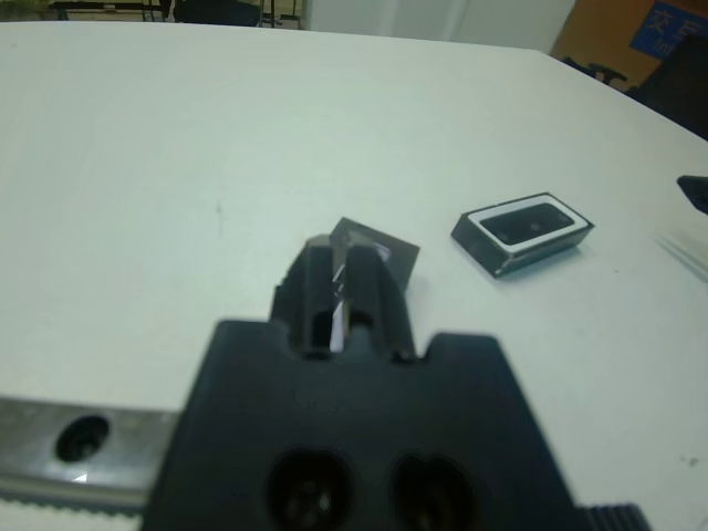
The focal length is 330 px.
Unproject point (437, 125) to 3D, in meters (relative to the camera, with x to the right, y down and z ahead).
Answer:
(0.126, -0.173, 0.399)

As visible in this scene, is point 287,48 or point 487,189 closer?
point 487,189

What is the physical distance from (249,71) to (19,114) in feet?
0.83

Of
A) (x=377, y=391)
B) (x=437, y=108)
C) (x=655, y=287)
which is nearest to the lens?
(x=377, y=391)

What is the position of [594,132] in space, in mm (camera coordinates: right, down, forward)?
(390, -202, 484)

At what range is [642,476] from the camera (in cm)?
15.1

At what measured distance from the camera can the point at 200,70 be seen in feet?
1.33

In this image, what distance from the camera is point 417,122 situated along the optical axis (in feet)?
1.30

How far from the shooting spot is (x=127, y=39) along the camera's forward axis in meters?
0.44

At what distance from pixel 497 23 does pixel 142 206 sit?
8.078 feet

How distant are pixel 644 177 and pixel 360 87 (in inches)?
14.92

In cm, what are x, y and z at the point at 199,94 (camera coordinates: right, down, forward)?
(-14.7, -18.8, 35.6)

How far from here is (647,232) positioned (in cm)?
30.7

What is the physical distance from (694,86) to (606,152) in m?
0.67

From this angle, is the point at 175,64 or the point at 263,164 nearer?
the point at 263,164

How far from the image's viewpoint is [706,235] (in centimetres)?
32.6

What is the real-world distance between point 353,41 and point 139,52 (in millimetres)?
376

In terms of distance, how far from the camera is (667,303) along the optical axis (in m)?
0.24

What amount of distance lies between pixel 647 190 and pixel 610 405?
33.6 centimetres

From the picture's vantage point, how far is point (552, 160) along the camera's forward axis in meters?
0.38

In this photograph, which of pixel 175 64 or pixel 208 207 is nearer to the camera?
pixel 208 207

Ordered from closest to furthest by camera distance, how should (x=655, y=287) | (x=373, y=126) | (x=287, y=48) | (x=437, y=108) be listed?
1. (x=655, y=287)
2. (x=373, y=126)
3. (x=437, y=108)
4. (x=287, y=48)

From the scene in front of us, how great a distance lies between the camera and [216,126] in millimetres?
314
